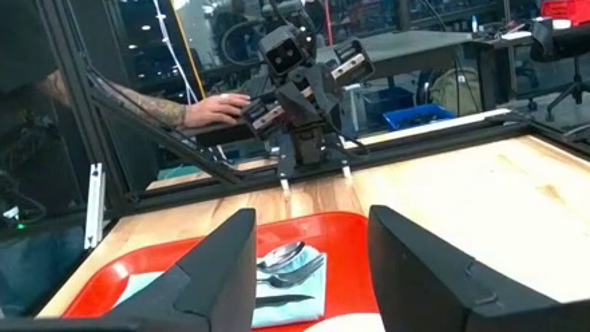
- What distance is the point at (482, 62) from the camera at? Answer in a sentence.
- Measured from the camera, the point at (482, 62) is 2527 mm away.
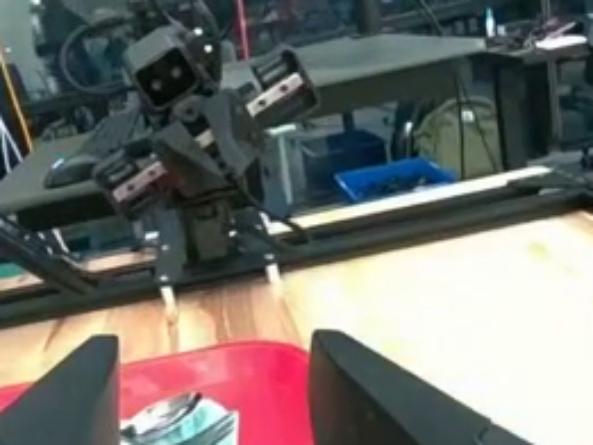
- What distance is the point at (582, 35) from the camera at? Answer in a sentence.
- Measured from the camera, the point at (582, 35) is 2434 mm away.
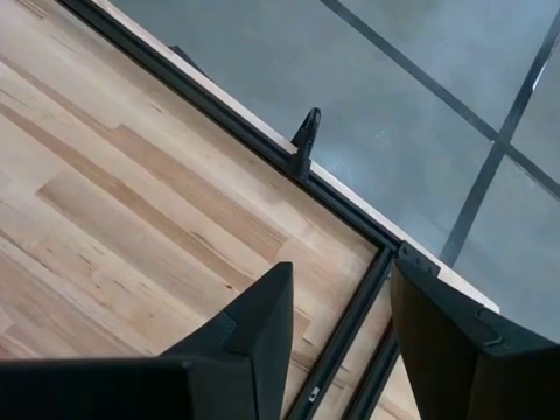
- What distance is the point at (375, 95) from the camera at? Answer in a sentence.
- Measured from the camera, the point at (375, 95) is 1634 mm away.
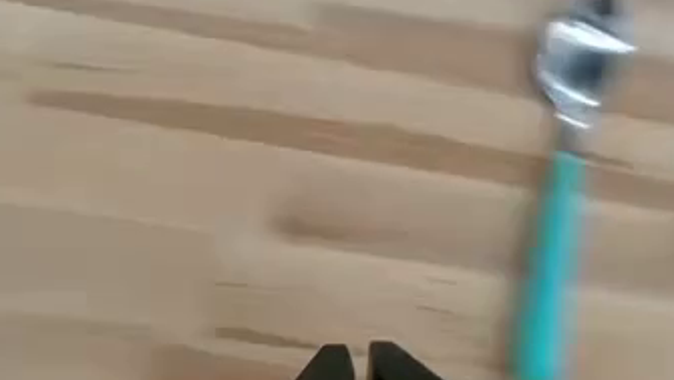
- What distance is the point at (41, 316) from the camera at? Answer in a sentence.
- Measured from the camera, the point at (41, 316) is 273 mm away.
